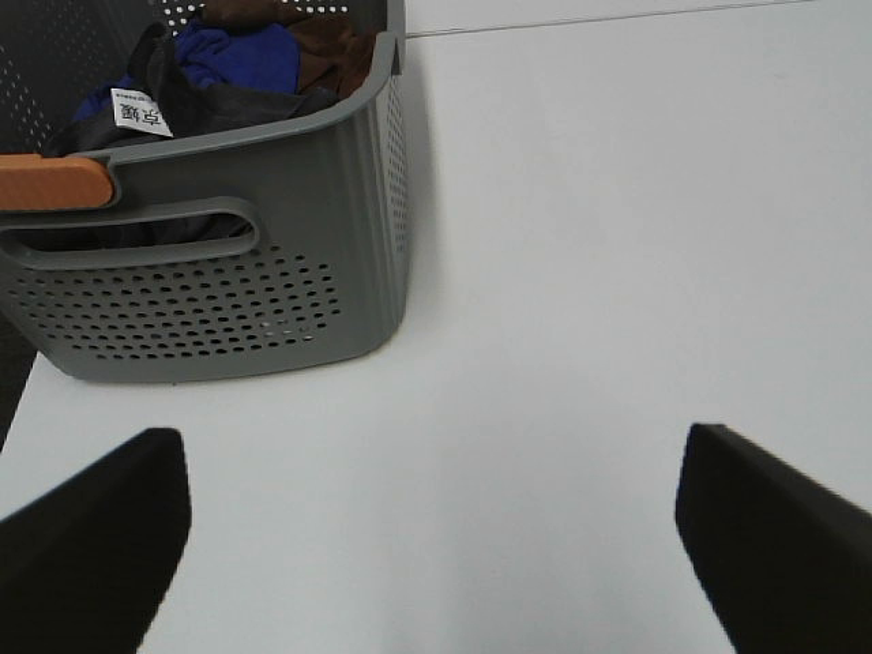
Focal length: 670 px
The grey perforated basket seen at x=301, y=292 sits 26.1 cm from the gripper's fingertips.
